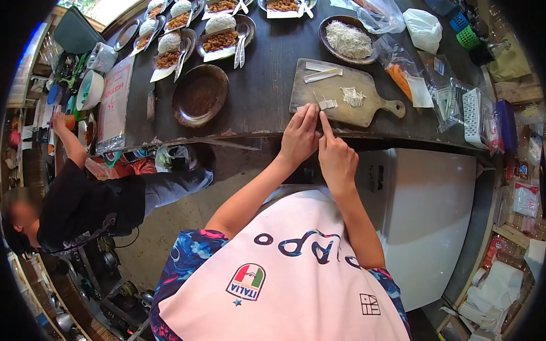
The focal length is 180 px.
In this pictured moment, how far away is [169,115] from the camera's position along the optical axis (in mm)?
479

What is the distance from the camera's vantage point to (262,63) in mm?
445

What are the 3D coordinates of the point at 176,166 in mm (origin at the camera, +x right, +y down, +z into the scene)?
(-697, -36, 1189)

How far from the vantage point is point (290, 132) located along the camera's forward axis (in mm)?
423

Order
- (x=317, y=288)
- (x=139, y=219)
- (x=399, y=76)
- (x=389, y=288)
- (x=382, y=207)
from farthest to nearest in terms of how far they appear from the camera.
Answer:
(x=139, y=219) > (x=382, y=207) > (x=399, y=76) > (x=389, y=288) > (x=317, y=288)

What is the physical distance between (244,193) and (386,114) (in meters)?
0.43

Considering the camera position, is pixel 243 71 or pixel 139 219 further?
pixel 139 219

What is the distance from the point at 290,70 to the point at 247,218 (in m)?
0.40

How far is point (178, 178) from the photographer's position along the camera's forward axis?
3.661 ft

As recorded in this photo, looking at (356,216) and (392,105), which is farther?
(392,105)

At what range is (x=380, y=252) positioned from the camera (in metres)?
0.34

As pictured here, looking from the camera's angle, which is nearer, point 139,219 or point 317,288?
point 317,288

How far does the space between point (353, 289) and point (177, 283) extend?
0.25m

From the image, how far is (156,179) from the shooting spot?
883mm

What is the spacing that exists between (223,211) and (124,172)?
1.64 m

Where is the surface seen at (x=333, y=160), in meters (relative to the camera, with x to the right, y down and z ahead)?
(0.124, -0.021, 0.359)

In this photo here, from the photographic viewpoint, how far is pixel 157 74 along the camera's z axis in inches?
18.29

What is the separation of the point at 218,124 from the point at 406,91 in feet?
1.80

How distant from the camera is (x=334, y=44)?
39.3 cm

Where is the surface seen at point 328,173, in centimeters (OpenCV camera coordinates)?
(11.6, 0.7, 37.6)

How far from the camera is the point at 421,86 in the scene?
0.38m

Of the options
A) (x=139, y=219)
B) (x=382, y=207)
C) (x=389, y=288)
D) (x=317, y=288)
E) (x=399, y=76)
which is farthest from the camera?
(x=139, y=219)

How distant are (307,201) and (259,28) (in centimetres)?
52.4
